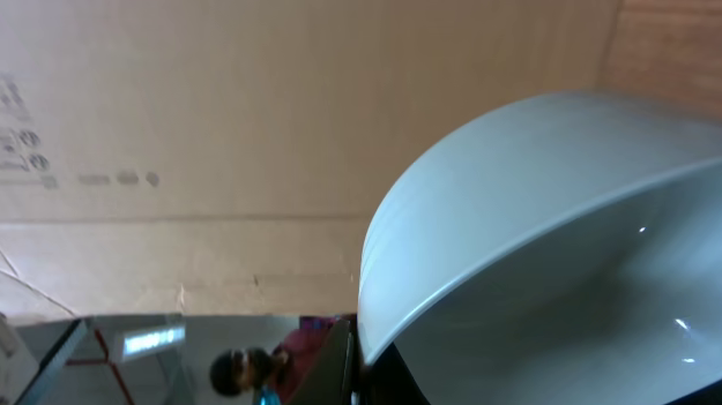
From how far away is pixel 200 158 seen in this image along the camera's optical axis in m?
0.374

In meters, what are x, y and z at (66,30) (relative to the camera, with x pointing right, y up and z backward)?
(-0.246, 0.144, -0.310)

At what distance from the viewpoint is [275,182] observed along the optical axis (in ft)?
1.287

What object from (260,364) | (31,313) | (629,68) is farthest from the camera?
(260,364)

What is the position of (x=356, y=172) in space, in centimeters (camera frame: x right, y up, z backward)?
(-0.5, 3.1, -39.2)

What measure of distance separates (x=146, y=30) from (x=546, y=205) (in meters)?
0.360

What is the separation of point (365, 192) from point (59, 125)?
0.299 metres

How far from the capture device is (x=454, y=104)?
36.5 centimetres

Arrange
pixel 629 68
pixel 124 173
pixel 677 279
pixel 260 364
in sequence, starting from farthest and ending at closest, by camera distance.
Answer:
pixel 260 364, pixel 124 173, pixel 629 68, pixel 677 279

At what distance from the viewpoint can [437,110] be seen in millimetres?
367

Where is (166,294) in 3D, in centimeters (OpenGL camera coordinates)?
(-23.9, -11.4, -45.8)

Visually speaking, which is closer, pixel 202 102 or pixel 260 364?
pixel 202 102

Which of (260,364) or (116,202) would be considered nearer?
(116,202)

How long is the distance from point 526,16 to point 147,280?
1.614 feet

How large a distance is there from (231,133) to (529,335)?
1.028 ft

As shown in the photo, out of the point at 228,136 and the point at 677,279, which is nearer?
the point at 677,279

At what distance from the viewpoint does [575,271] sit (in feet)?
0.466

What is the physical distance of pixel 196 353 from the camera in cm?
326.1

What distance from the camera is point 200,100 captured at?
34.6 cm

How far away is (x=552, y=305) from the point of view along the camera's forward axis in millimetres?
147

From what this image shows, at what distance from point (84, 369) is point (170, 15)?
350.6 centimetres

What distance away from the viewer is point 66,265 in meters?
0.426

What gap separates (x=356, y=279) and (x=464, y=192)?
394 mm
